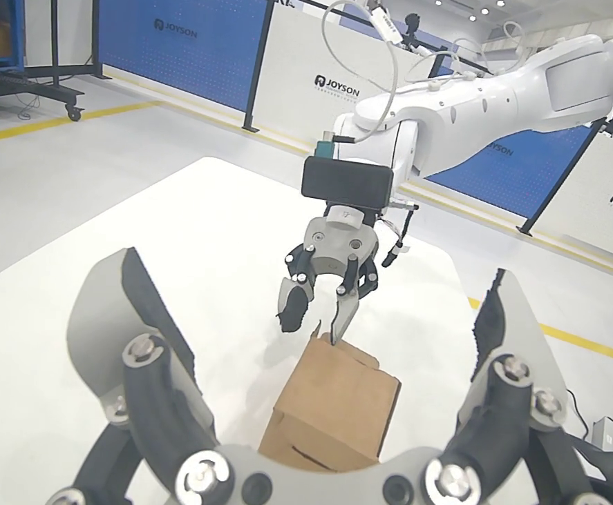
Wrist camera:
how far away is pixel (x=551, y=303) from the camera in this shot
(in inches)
81.5 in.

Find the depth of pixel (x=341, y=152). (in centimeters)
36.9 cm.

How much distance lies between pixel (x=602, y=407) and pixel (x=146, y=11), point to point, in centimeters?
420.8 cm.

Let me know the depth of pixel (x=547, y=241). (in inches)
121.2 in.

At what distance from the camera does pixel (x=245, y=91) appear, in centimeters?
302.4 cm.

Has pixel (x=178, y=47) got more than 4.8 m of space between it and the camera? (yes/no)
No.

